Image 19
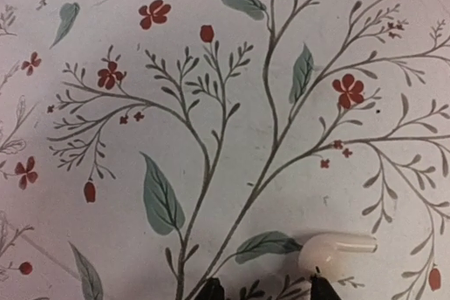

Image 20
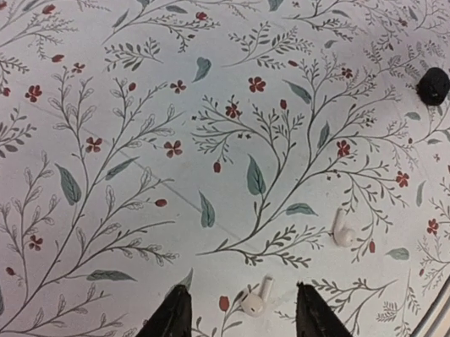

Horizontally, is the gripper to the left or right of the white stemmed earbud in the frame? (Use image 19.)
left
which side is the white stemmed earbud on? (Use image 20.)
right
